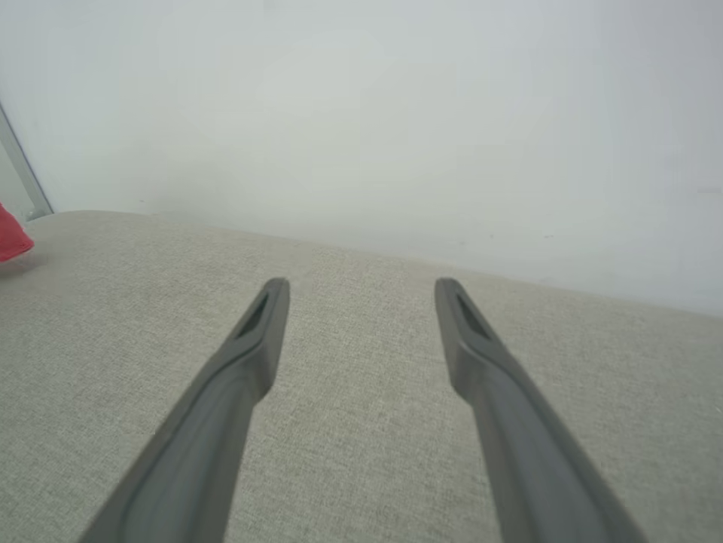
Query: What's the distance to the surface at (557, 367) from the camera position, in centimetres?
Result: ~27.0 cm.
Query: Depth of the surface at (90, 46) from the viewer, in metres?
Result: ~0.590 m.
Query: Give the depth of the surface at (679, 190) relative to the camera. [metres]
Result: ~0.416 m.
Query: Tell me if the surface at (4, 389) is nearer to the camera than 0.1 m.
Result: No.
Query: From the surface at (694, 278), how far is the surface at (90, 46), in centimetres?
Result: ~97.0 cm.
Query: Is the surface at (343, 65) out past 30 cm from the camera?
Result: Yes.
